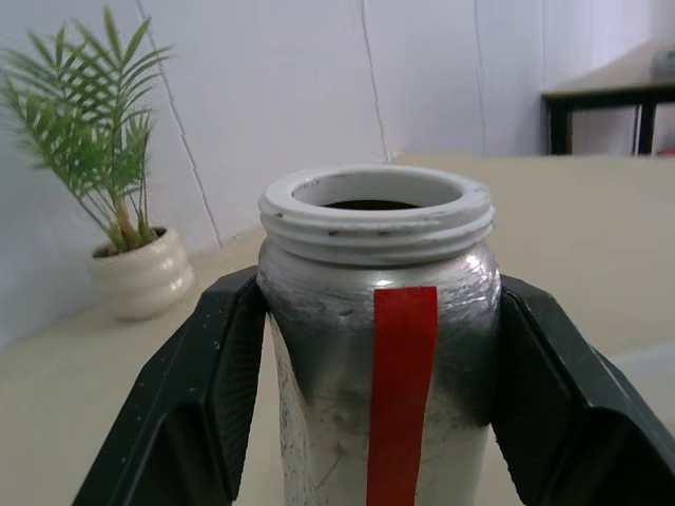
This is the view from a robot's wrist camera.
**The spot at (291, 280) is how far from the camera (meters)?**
0.072 meters

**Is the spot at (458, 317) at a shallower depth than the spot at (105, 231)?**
yes

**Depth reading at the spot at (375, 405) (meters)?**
0.069 meters

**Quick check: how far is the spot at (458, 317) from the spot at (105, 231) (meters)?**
0.498 meters

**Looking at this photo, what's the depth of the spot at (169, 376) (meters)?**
0.062 meters

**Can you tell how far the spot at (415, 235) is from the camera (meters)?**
0.064 meters

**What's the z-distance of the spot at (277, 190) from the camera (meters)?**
0.083 meters

